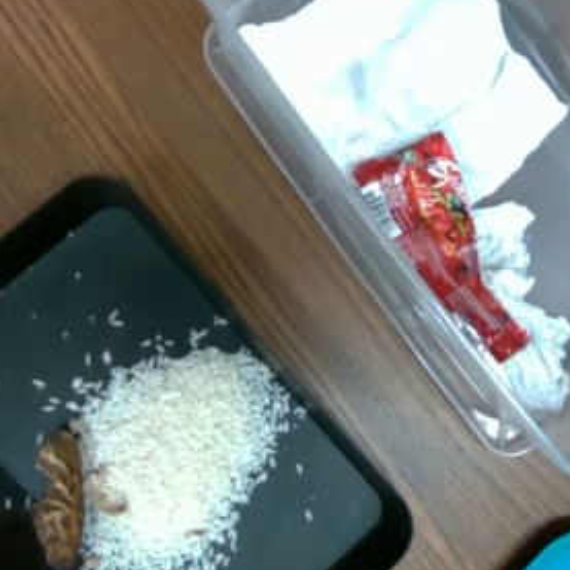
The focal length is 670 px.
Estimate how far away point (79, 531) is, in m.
0.37
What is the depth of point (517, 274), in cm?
39.6
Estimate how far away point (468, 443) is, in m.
0.42
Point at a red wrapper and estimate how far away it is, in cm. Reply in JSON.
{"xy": [410, 184], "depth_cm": 37.7}
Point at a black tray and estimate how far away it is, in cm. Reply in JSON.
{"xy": [13, 324], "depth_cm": 37.7}
